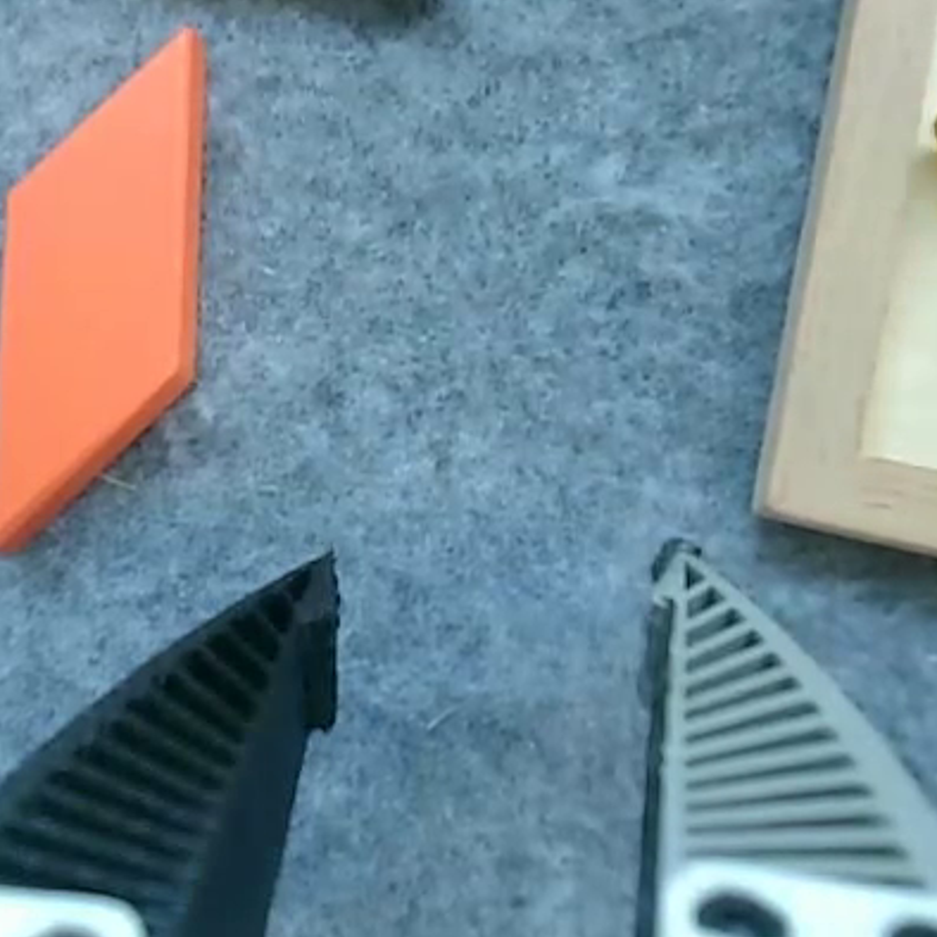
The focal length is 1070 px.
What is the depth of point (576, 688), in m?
0.133
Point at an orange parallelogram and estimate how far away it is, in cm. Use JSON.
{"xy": [93, 286], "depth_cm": 14.0}
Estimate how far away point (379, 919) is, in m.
0.131
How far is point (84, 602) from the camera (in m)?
0.142
